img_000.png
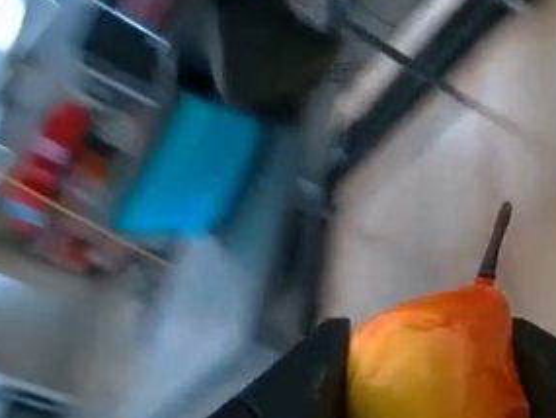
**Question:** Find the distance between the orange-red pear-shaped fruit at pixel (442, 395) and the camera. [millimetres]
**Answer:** 84 millimetres

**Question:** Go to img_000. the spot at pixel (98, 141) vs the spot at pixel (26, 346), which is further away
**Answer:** the spot at pixel (26, 346)

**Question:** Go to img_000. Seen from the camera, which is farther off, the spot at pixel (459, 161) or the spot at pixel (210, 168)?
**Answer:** the spot at pixel (459, 161)

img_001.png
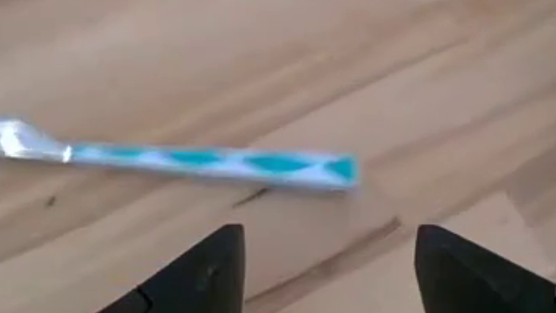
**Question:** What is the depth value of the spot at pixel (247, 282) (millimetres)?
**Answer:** 205 millimetres

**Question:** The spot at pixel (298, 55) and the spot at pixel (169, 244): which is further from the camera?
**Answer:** the spot at pixel (298, 55)

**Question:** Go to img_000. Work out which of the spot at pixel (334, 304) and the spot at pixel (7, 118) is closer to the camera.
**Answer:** the spot at pixel (334, 304)

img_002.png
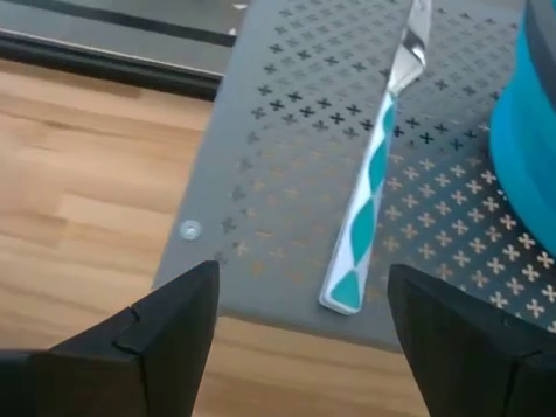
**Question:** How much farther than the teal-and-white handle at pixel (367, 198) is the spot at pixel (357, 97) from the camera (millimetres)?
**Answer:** 32 millimetres

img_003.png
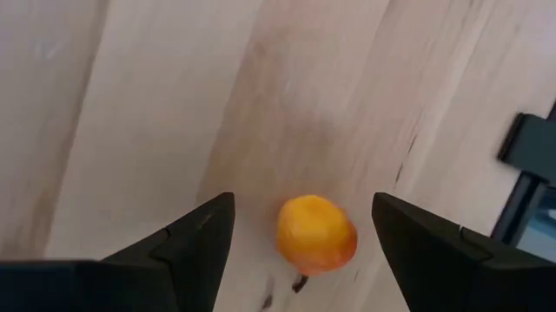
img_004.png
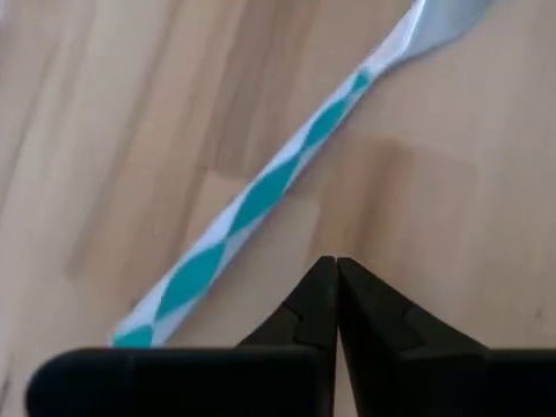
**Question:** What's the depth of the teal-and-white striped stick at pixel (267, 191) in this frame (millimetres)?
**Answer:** 116 millimetres

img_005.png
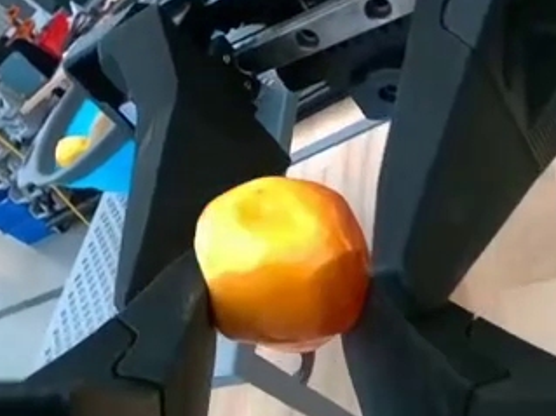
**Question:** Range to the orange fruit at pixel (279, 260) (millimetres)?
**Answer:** 86 millimetres

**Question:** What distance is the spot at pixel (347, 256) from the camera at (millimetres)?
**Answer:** 90 millimetres

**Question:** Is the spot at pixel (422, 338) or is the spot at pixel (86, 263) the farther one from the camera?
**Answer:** the spot at pixel (86, 263)

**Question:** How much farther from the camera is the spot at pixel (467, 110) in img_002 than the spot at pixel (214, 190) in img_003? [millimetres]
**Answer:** 94 millimetres

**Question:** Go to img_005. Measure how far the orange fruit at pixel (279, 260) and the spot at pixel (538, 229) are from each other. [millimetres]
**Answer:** 336 millimetres

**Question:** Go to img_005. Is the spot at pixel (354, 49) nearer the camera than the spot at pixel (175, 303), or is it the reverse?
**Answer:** the spot at pixel (175, 303)

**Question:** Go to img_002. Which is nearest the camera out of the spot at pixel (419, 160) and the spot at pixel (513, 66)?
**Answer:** the spot at pixel (419, 160)

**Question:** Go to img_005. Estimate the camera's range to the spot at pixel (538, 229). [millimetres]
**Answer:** 378 millimetres

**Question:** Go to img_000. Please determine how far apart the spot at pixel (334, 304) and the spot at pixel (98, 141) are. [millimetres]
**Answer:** 2636 millimetres

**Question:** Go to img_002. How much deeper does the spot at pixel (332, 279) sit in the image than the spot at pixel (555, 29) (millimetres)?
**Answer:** 37 millimetres

